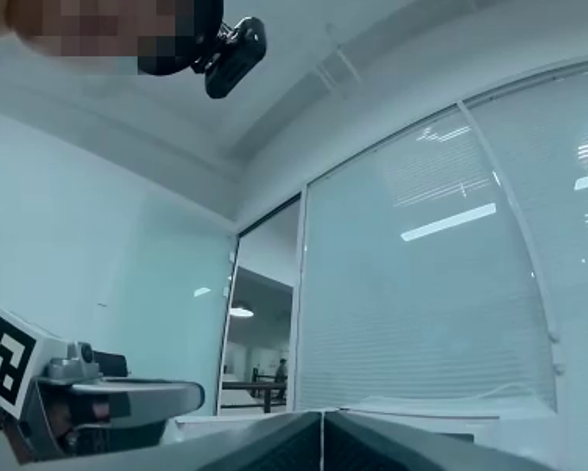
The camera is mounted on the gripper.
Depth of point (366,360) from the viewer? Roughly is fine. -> 33 in, roughly.
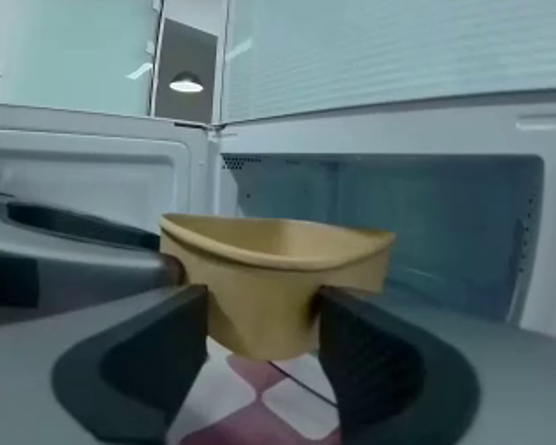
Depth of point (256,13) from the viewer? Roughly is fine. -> 29 in, roughly.
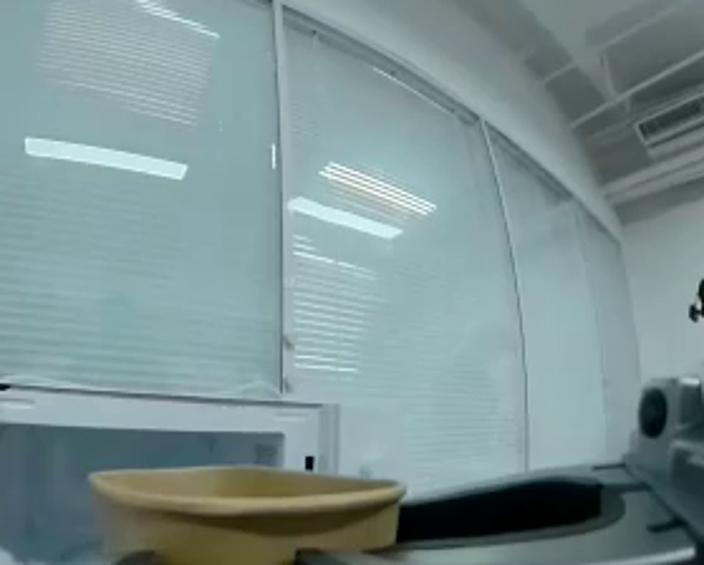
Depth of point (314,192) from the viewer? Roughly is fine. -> 41 in, roughly.
